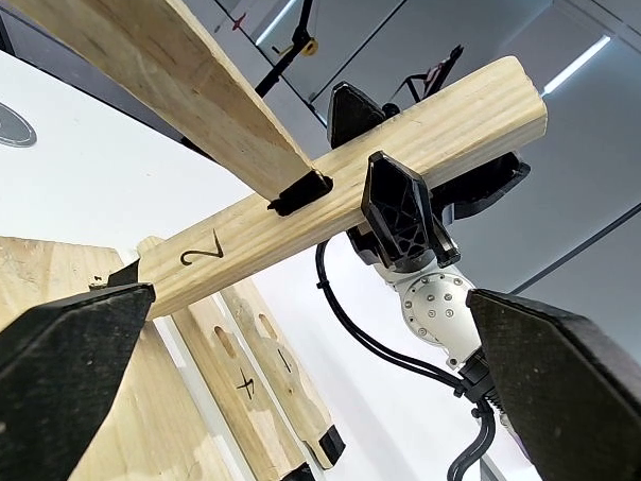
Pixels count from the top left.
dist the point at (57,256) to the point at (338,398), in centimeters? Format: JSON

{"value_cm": 30.2}

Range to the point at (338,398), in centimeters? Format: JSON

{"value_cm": 36.1}

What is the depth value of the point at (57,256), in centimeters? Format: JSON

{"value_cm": 18.5}

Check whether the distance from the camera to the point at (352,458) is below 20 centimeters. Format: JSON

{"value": false}

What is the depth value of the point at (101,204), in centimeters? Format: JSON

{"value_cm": 29.2}

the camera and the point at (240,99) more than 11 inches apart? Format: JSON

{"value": false}

